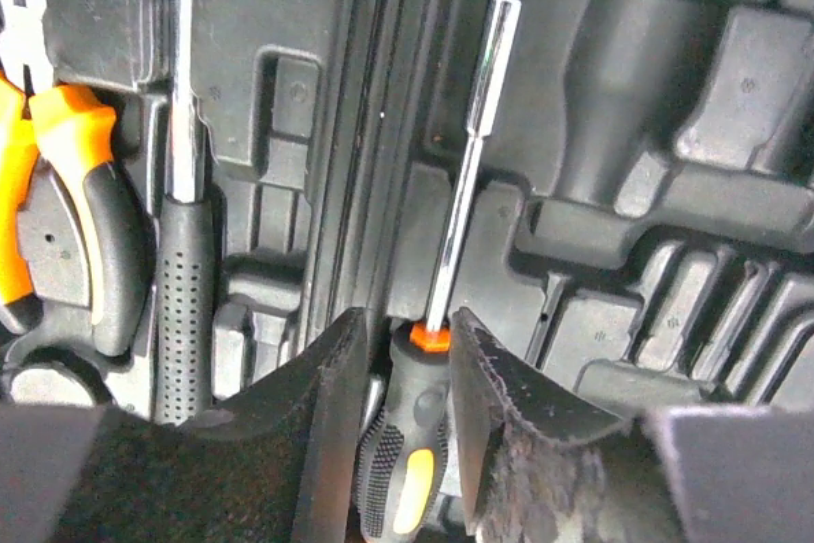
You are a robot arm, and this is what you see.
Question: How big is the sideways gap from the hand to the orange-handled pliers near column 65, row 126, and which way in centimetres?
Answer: left: 10.0 cm

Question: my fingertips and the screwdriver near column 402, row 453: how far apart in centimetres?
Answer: approx. 5.5 cm

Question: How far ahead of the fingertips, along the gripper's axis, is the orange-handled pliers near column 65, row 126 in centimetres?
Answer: approx. 4.6 cm

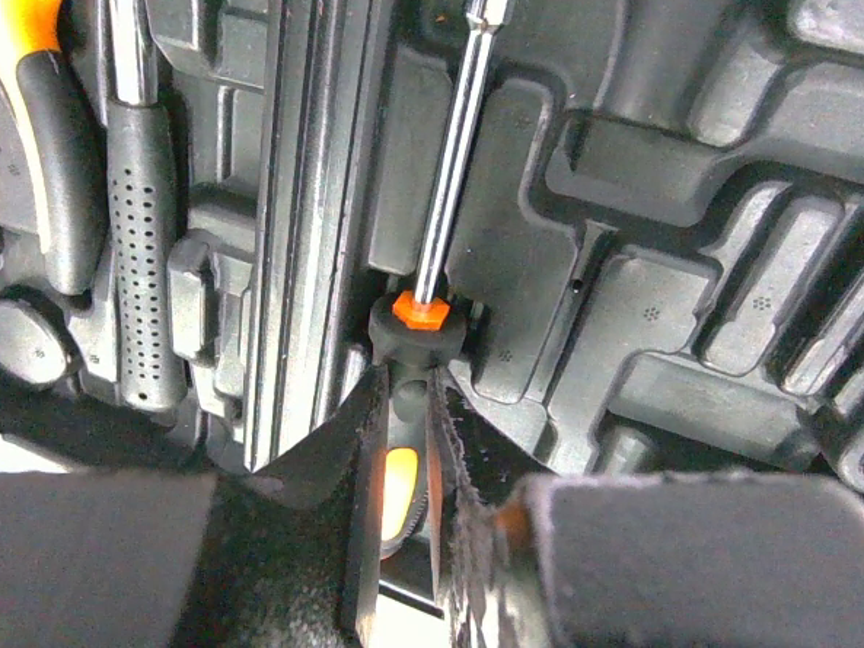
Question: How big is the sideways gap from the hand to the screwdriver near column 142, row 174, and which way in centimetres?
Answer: left: 6.3 cm

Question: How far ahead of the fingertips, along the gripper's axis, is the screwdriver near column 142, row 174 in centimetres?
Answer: approx. 2.8 cm

